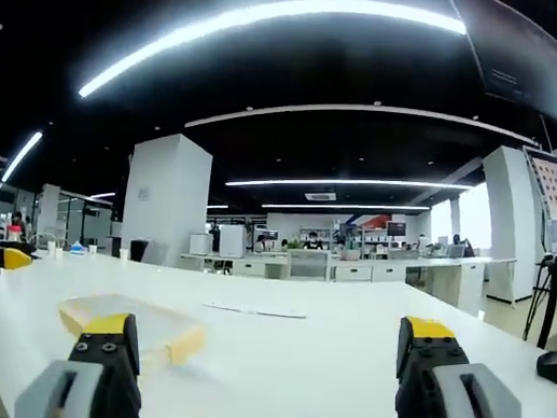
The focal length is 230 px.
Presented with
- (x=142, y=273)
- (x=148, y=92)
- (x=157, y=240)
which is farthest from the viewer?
(x=157, y=240)

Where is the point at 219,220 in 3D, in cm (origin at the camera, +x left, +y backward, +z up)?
(153.7, -578.0, -28.8)

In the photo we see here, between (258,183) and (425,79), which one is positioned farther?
(258,183)

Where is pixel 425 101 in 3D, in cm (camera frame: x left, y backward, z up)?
(-201.8, -239.3, 149.5)

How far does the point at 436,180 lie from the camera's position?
182.27 inches

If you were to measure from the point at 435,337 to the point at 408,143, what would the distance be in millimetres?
4269

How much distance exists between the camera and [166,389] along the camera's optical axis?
17.6 centimetres

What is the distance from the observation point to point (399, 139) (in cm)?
342.6

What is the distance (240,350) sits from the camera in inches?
12.62

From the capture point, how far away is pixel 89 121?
2.627m

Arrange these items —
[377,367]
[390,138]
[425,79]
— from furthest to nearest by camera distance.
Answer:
[390,138]
[425,79]
[377,367]

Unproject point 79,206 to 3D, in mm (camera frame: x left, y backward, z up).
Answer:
(5362, -4389, 170)

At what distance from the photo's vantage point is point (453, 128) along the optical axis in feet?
8.989

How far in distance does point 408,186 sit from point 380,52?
412.1 cm

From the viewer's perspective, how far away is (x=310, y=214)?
580.0 centimetres

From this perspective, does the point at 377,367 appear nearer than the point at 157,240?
Yes

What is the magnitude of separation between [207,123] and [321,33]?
2.265 m

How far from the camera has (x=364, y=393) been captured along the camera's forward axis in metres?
0.190

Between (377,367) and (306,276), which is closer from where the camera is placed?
(377,367)

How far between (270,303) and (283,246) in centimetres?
501.4

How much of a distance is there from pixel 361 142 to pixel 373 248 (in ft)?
9.875

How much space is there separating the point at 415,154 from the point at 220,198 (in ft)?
15.036

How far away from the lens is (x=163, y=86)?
7.736 ft
